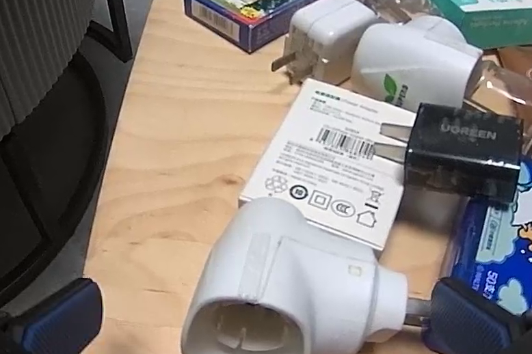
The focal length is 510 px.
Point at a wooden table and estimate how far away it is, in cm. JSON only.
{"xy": [161, 124], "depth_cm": 24.9}
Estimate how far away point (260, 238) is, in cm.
15.5
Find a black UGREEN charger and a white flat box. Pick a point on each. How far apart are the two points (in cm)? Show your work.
Black UGREEN charger: at (465, 152), depth ≈ 18.2 cm
White flat box: at (331, 172), depth ≈ 20.2 cm
Difference in the image plane ≈ 4.9 cm
Depth difference = 20.2 − 18.2 = 2.0 cm
Straight-line distance = √(difference in the image plane² + depth difference²) = √(4.9² + 2.0²) = 5.3 cm
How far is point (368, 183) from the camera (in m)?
0.200
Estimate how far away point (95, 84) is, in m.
0.776
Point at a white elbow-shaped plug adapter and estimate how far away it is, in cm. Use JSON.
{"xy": [290, 309], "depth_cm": 13.7}
